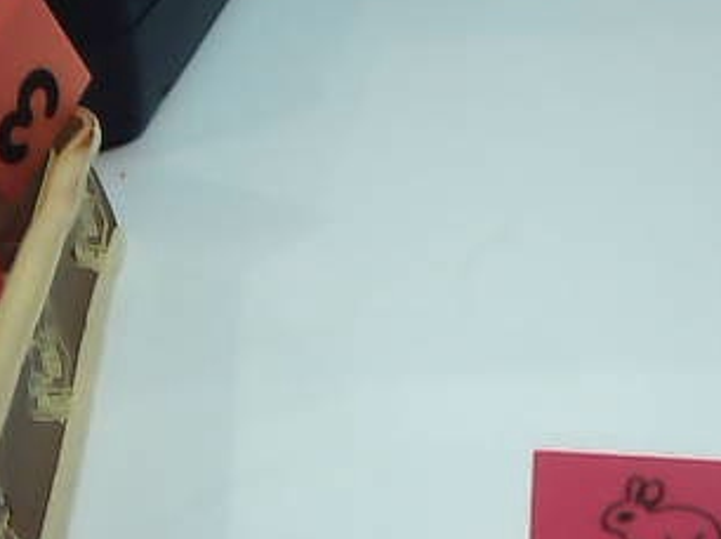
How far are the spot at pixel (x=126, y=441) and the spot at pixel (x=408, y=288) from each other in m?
Straight-line distance, the spot at pixel (x=126, y=441) to the spot at pixel (x=408, y=288): 0.106 meters.

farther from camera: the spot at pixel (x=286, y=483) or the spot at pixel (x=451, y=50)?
Between the spot at pixel (x=286, y=483) and the spot at pixel (x=451, y=50), the greater distance from the camera belongs to the spot at pixel (x=451, y=50).

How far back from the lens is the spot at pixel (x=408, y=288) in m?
The range from the camera to the spot at pixel (x=408, y=288) is 0.356 meters.

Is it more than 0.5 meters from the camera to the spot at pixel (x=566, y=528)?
No.

